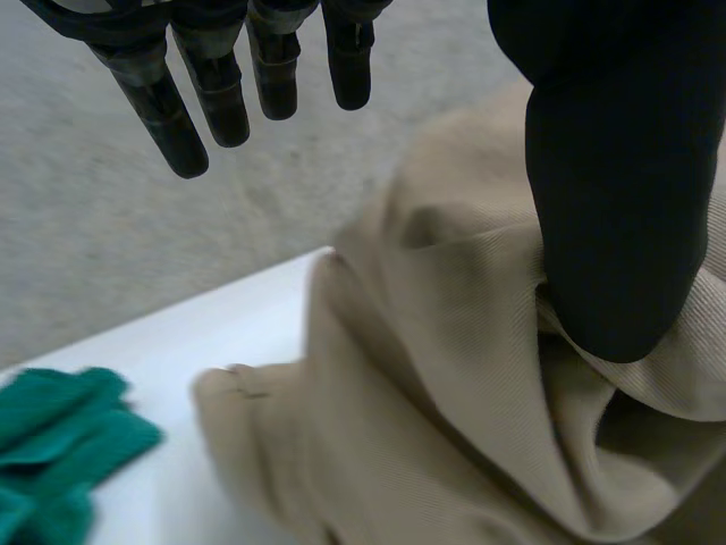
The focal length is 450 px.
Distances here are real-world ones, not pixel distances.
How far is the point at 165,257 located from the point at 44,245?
0.14 metres

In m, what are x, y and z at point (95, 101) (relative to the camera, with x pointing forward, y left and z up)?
(0.551, 0.335, 0.218)

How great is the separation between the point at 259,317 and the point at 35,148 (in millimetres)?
336

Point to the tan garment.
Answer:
(454, 409)

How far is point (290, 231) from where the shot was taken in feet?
2.31

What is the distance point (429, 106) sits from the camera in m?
0.79

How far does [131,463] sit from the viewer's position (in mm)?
397

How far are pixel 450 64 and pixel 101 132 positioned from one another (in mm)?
576

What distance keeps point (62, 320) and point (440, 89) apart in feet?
2.27

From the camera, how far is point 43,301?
0.56m

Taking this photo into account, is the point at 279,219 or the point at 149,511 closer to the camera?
the point at 149,511

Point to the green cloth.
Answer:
[57, 444]

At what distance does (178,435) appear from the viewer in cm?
42.4

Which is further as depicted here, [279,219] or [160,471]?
[279,219]

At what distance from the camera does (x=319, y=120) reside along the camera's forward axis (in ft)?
2.27

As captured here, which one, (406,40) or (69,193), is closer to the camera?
(69,193)

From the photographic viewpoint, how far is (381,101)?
2.426 ft

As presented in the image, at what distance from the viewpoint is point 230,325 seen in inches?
22.67

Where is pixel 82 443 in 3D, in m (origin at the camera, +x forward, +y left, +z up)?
(0.378, 0.242, -0.143)
